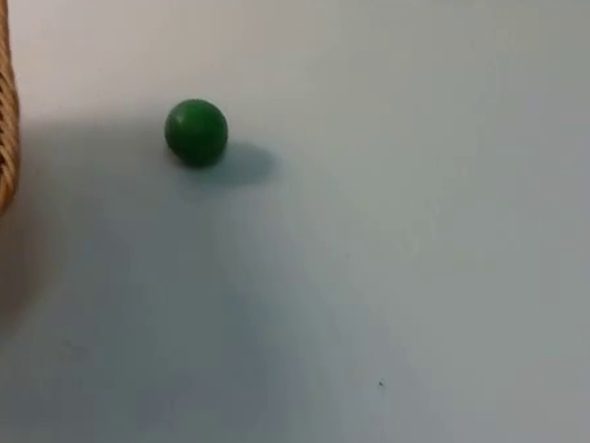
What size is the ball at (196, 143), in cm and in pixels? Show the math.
Real size ≈ 4.6 cm
Endpoints: (196, 99), (196, 168)
Apparent size = 168 - 99 = 69 px
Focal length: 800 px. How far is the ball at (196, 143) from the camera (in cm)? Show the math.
Distance from the camera = focal length · real size / apparent size = 800 · 4.6 / 69 = 53.3 cm
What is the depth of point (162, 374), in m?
0.46
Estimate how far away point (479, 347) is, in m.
0.47
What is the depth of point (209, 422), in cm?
43.9
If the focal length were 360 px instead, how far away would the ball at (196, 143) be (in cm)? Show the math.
Distance from the camera = focal length · real size / apparent size = 360 · 4.6 / 69 = 24.0 cm
